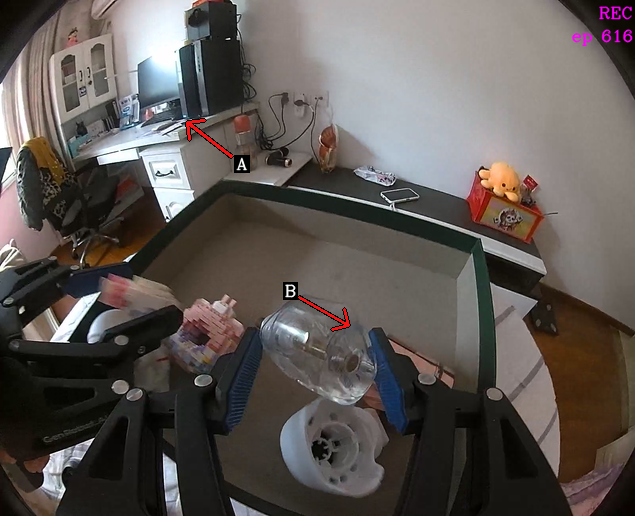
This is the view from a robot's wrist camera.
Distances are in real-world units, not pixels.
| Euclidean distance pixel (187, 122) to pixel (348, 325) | 103 cm |
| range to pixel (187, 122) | 75 cm |
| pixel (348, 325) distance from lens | 10 cm |
